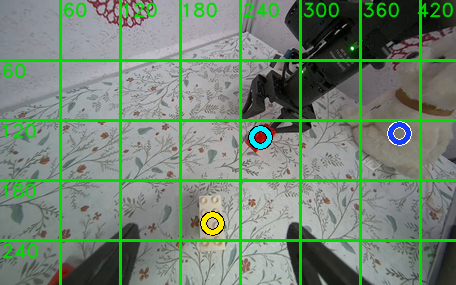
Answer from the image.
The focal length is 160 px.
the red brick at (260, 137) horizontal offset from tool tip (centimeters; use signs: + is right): 9
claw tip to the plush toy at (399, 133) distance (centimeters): 44
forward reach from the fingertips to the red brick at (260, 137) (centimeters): 25
